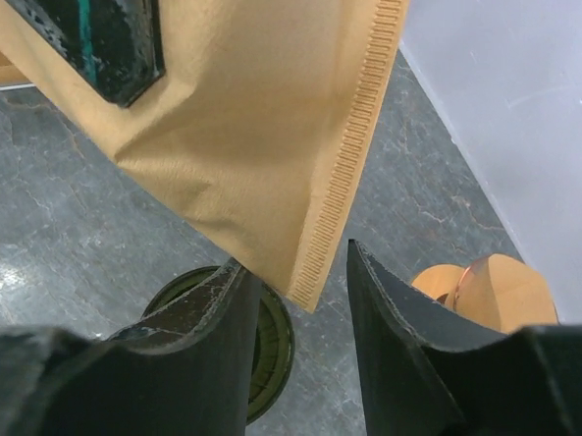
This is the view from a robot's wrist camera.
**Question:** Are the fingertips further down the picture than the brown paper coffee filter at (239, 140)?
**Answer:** yes

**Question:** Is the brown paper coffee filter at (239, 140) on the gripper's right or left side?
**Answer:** left

